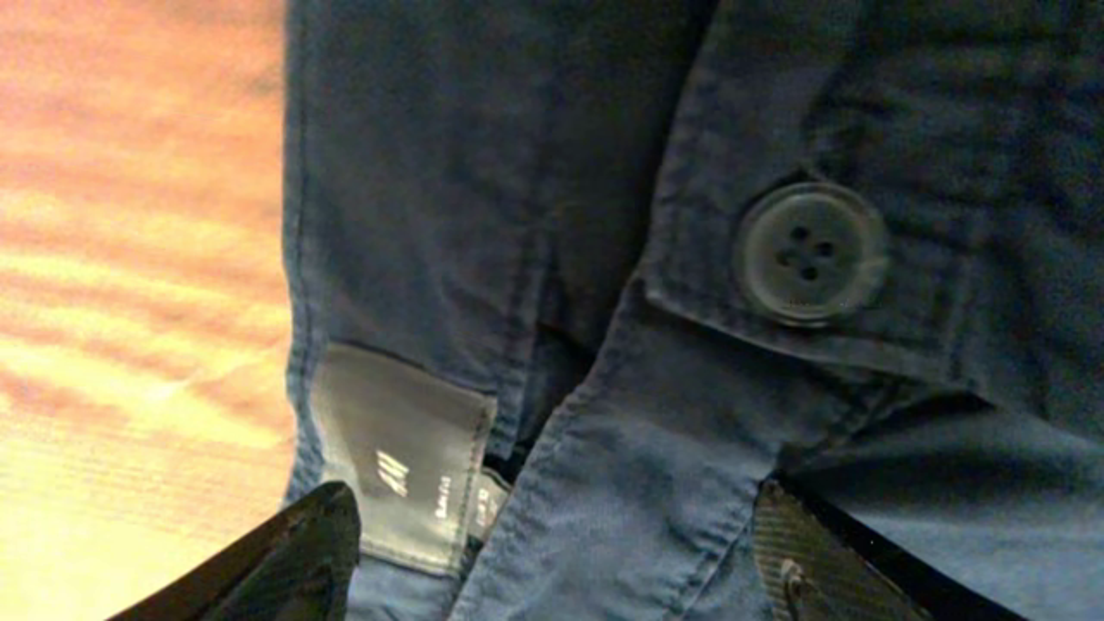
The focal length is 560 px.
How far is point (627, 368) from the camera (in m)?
0.087
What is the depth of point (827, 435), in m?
0.086
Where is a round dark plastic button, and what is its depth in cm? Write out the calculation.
Position in the image: (811, 259)
Endpoints: (733, 255), (887, 255)
Apparent span = 887 - 733 = 154 px
Actual span: about 2.1 cm
Distance from the camera = focal length * actual span / apparent span = 560 * 2.1 / 154 = 7.6 cm
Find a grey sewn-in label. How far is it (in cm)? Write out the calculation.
Position in the image: (404, 425)
Endpoints: (322, 436), (500, 496)
Apparent span = sqrt((500 - 322)^2 + (496 - 436)^2) = 188 px
Actual span: about 3.4 cm
Distance from the camera = focal length * actual span / apparent span = 560 * 3.4 / 188 = 10.1 cm
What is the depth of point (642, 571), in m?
0.102
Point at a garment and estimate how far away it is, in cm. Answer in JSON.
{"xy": [542, 147], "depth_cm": 7.9}
